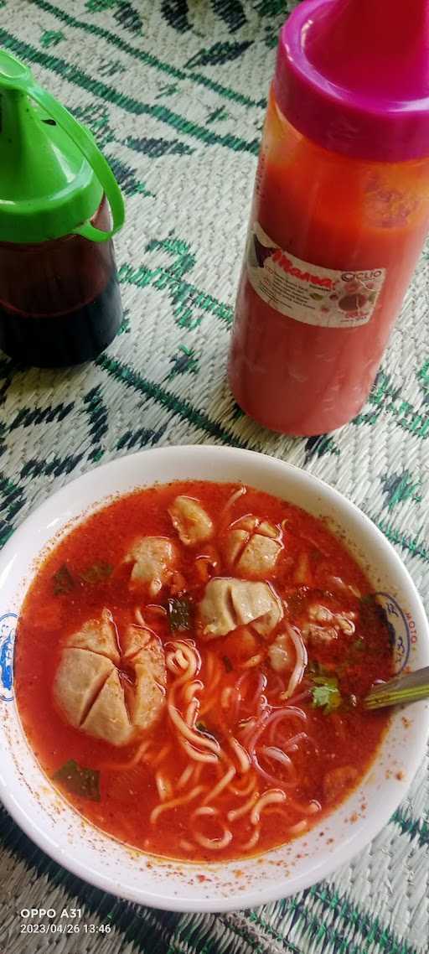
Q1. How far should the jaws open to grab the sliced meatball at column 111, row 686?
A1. My estimate is 5.0 centimeters.

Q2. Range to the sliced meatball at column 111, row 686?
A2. Estimated at 43.0 centimeters.

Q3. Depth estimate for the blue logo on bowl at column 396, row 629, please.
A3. The depth is 43.6 centimeters.

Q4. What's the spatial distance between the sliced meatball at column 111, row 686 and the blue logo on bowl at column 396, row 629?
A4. 12.4 centimeters or so.

